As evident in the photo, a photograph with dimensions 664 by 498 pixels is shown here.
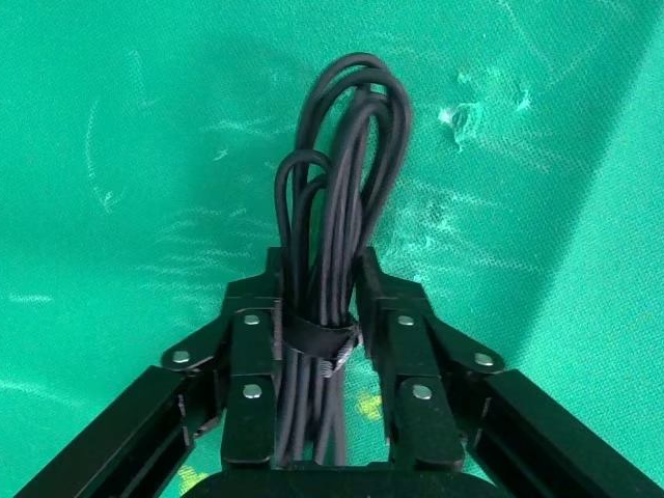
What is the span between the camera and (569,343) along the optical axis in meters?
0.181

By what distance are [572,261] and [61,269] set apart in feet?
0.661

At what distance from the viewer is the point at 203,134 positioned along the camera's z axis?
0.169 meters

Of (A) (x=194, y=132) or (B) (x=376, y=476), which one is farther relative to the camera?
(A) (x=194, y=132)

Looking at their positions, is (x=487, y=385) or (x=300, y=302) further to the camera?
(x=300, y=302)

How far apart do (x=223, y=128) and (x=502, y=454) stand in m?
0.138

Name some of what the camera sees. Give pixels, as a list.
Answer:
- data cable (335,250)

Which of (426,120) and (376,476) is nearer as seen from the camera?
(376,476)

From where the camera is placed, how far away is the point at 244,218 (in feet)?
0.570

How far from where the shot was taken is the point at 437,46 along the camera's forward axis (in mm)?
164

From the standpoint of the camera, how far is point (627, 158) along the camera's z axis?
6.69 inches

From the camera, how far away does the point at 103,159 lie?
170mm

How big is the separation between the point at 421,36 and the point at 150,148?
10.8 cm

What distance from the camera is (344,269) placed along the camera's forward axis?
0.495ft

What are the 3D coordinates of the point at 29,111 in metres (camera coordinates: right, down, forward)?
(-0.119, -0.054, 0.167)

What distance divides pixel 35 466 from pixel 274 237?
0.153 meters

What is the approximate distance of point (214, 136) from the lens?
169 mm

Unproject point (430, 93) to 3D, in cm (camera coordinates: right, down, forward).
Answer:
(3.5, -5.6, 16.6)
